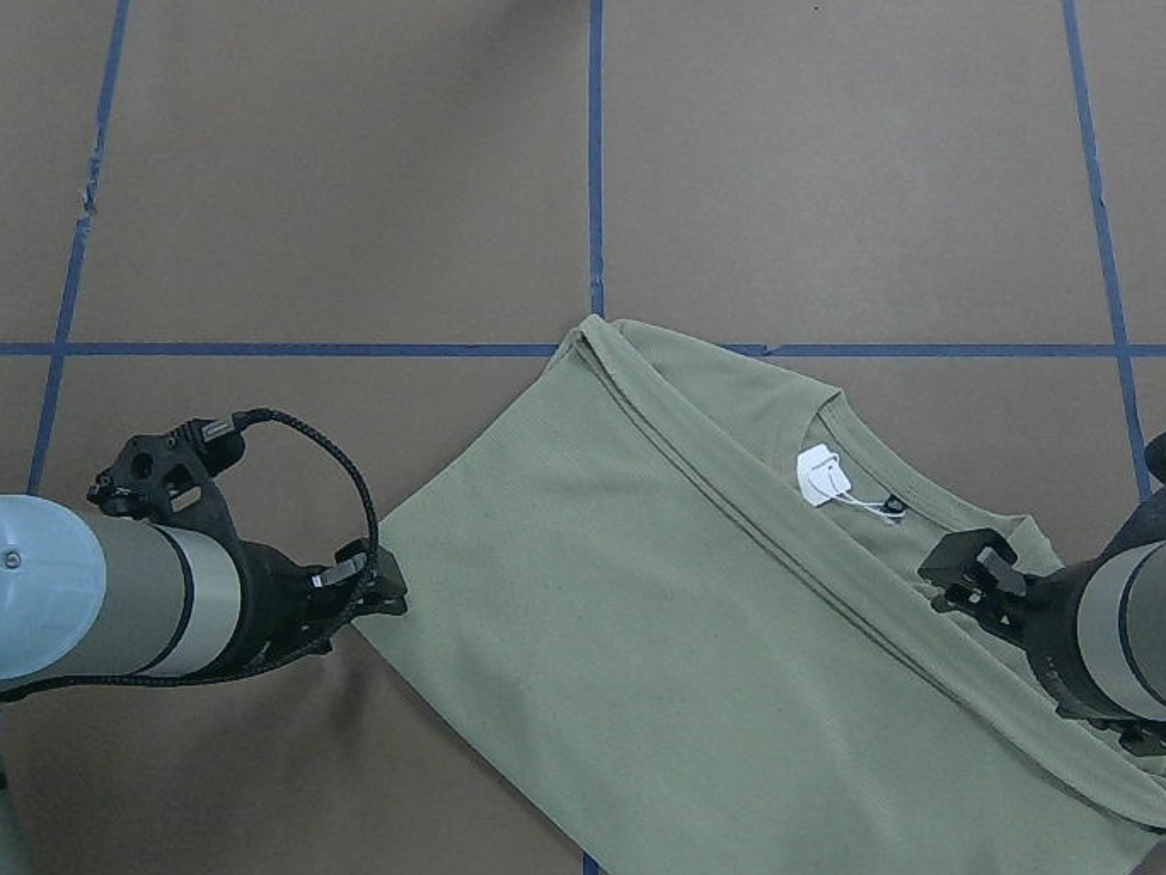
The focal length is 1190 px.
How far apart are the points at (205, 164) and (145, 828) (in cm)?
51.1
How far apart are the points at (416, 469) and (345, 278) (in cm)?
17.3
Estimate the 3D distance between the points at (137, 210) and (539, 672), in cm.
49.3
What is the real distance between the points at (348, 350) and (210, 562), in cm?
33.6
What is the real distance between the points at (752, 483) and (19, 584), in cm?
50.3
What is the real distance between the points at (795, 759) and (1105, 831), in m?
0.202
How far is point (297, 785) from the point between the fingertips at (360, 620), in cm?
11.6
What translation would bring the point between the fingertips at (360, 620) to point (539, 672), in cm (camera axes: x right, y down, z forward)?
11.9, 3.6, 0.3
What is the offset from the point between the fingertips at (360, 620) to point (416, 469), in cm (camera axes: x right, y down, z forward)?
2.5, -10.1, 7.1
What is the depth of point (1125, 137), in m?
0.975
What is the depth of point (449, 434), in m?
0.875
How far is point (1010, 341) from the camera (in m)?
0.902
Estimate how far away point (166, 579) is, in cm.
55.6
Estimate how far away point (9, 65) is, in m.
0.983
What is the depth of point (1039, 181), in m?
0.959
